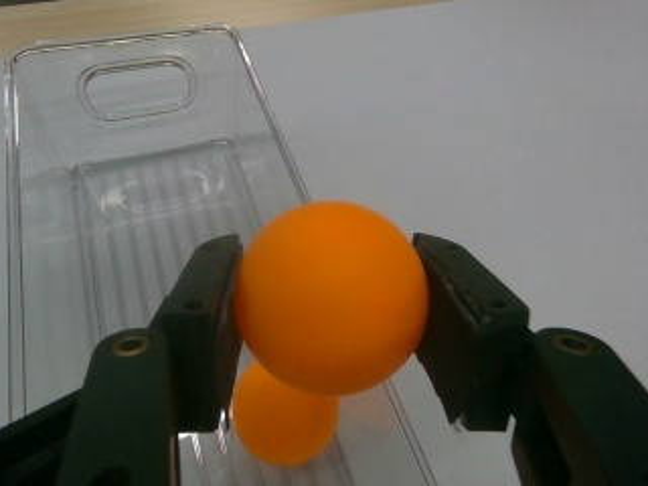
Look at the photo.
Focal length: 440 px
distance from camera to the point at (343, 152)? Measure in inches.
approximately 10.8 in
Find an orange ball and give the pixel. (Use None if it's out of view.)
(331, 294)
